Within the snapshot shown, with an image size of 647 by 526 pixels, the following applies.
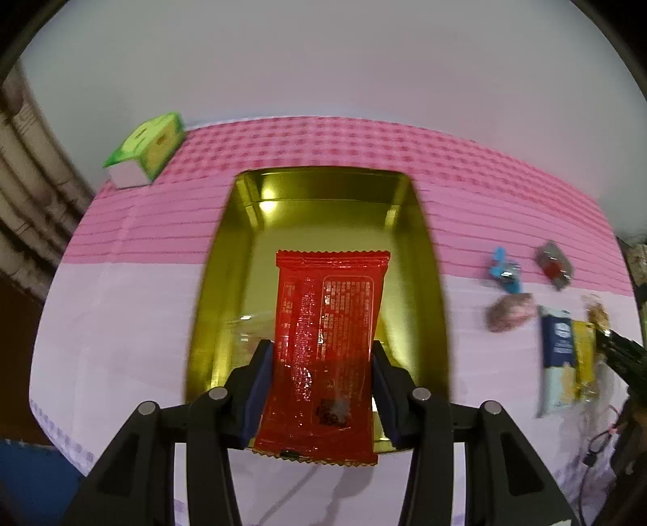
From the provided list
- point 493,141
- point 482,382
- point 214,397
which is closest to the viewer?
point 214,397

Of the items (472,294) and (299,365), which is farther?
(472,294)

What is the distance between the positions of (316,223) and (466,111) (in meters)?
0.349

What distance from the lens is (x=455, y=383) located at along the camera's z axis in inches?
7.01

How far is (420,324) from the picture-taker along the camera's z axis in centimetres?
20.0

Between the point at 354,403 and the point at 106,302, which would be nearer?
the point at 354,403

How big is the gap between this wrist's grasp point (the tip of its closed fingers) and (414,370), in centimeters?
10.5

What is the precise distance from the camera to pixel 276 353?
0.353 feet

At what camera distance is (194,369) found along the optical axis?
14.7cm

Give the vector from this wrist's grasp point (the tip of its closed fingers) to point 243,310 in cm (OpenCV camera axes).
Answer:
(-6.7, -0.7, 8.0)

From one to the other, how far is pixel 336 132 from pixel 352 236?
0.675 ft

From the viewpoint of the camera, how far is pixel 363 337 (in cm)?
10.5

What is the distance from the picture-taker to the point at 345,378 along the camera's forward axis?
101 mm

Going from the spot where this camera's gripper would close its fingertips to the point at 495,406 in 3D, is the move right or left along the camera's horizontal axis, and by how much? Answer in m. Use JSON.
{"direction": "right", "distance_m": 0.060}

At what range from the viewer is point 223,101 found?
335 millimetres

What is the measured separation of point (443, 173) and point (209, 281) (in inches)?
12.58

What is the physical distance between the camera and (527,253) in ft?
0.771

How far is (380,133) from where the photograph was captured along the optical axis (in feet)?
1.094

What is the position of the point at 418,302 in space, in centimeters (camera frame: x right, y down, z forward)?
(8.9, 2.1, 21.0)

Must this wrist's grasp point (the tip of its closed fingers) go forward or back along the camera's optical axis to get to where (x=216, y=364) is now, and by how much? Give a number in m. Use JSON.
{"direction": "forward", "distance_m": 0.052}

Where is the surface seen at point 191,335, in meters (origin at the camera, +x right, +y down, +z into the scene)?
(-0.087, 0.038, 0.151)

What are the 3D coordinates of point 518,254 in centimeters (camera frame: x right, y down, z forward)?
(24.8, -3.0, 23.4)

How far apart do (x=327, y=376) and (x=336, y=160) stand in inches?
11.11

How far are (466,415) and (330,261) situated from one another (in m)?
0.090

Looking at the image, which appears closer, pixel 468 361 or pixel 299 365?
pixel 299 365

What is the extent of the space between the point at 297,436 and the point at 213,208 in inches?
10.24

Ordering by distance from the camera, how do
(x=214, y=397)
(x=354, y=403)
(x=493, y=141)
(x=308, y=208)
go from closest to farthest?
(x=214, y=397)
(x=354, y=403)
(x=308, y=208)
(x=493, y=141)
